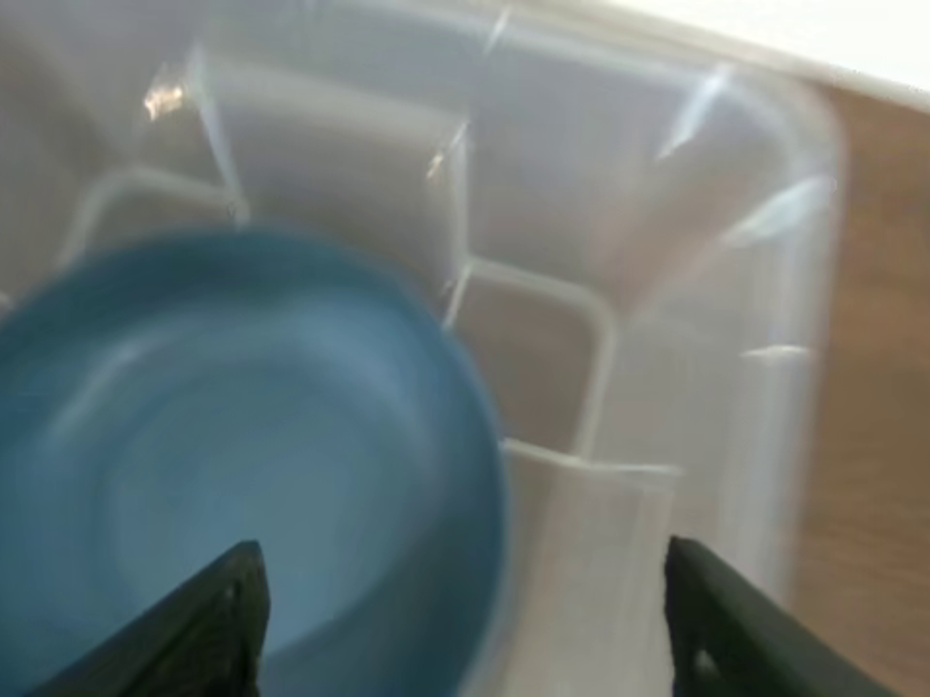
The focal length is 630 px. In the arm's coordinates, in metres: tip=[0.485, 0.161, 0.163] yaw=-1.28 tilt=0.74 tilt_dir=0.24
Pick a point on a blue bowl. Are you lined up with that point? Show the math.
Blue bowl: at (221, 395)
Going straight down, the gripper lands at: (435, 557)
Offset right in the image ~ -0.092 m
Offset up in the image ~ 0.064 m
Image right, in the arm's axes = (cos(yaw), sin(yaw)) = (cos(-1.28), sin(-1.28)) = (0.287, -0.958)
Image up, in the arm's axes = (-sin(yaw), cos(yaw)) = (0.958, 0.287)
Move = offset right * image right + offset up * image up = -0.092 * (0.287, -0.958) + 0.064 * (0.958, 0.287) = (0.035, 0.107) m
Target = tip + move = (0.485, 0.161) + (0.035, 0.107) = (0.520, 0.268) m
Length of the move = sqrt(0.035**2 + 0.107**2) = 0.113 m
Lined up (within 0.02 m)? 0.113 >= 0.02, so no
